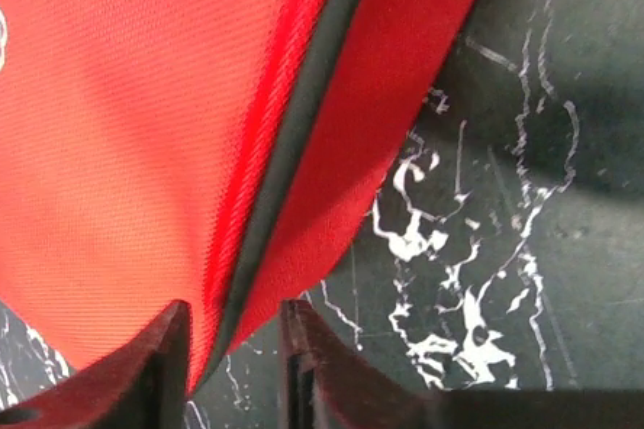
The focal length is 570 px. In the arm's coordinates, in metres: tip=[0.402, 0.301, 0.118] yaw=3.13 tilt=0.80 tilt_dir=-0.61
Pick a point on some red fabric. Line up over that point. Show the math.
Red fabric: at (89, 174)
Spot straight below the gripper: (241, 305)
Error right in the picture ≈ -0.056 m
Error up in the picture ≈ 0.024 m
Picture right, in the arm's axes = (cos(yaw), sin(yaw)) = (cos(3.13), sin(3.13)) = (-1.000, 0.012)
Picture up, in the arm's axes = (-sin(yaw), cos(yaw)) = (-0.012, -1.000)
Move = error right × picture right + error up × picture up = -0.056 × (-1.000, 0.012) + 0.024 × (-0.012, -1.000) = (0.056, -0.025) m
Goal = tip + move = (0.402, 0.301) + (0.056, -0.025) = (0.458, 0.276) m
Length of the move = √(0.056² + (-0.025)²) = 0.061 m
Lined up before moving (within 0.02 m)? 0.061 ≥ 0.02, so no
